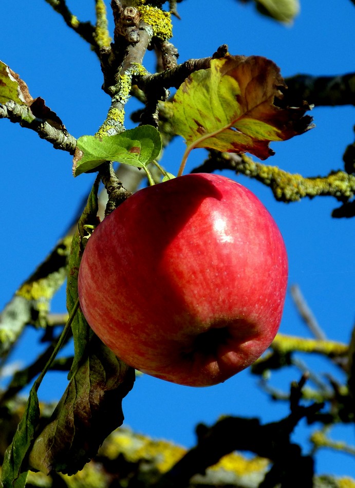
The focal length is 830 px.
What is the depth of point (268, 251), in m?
0.276
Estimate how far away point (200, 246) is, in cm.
26.4
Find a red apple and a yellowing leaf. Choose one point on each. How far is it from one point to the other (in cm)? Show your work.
Red apple: pixel (186, 280), depth ≈ 26.2 cm
Yellowing leaf: pixel (236, 108), depth ≈ 27.2 cm
Gap in the image plane ≈ 5.8 cm
Depth gap = 27.2 - 26.2 = 1.0 cm
Distance = √(gap in the image plane² + depth gap²) = √(5.8² + 1.0²) = 5.9 cm
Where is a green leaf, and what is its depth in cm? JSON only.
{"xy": [84, 385], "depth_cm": 30.9}
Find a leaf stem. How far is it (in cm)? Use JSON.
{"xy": [57, 346], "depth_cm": 31.2}
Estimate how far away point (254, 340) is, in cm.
28.6
